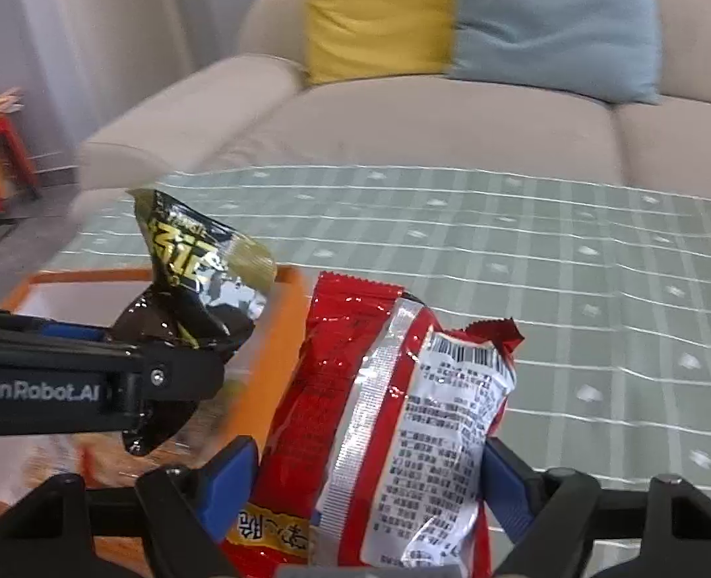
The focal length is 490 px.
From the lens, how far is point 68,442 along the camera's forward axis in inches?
13.53

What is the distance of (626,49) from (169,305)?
94.0cm

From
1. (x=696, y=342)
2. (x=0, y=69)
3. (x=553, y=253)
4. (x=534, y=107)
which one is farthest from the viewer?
(x=0, y=69)

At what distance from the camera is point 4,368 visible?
8.8cm

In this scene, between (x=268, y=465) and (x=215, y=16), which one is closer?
(x=268, y=465)

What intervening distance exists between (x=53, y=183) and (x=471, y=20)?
221.3 cm

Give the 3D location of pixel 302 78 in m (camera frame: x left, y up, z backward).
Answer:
(0.135, 0.534, -1.168)

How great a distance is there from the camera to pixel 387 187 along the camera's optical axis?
2.098ft

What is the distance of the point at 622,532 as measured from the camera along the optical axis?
74mm

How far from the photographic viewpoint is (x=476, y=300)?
0.441 meters

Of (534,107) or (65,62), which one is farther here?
(65,62)

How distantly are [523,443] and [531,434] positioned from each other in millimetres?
10

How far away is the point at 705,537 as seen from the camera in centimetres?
6.0

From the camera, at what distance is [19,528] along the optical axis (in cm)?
6.2

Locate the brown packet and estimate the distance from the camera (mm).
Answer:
(198, 282), 182 mm

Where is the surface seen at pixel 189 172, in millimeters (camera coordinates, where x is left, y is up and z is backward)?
(296, 211, -836)

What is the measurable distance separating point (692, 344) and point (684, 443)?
10.7 cm

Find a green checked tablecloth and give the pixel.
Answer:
(607,282)

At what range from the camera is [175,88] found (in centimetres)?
103.2
